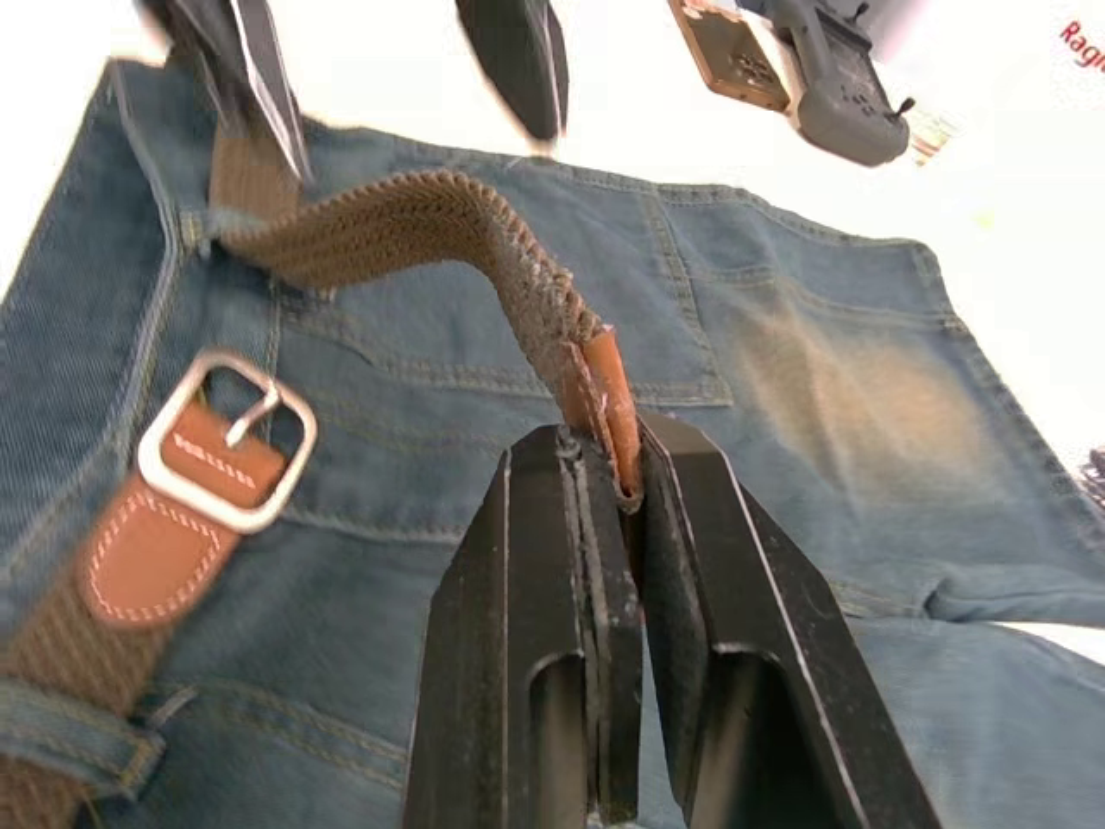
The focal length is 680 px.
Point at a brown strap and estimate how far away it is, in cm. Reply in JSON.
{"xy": [151, 556], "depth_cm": 16.7}
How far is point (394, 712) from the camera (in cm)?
18.2
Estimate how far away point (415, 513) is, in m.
0.216
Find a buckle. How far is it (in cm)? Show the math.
Location: (247, 522)
Opposite edges: (165, 403), (294, 484)
Span in the image = √((294 - 165)² + (484 - 403)²) = 152 px
True span ≈ 4.1 cm
Distance = focal length × true span / span in the image = 680 × 4.1 / 152 = 18.3 cm
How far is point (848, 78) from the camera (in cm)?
56.6
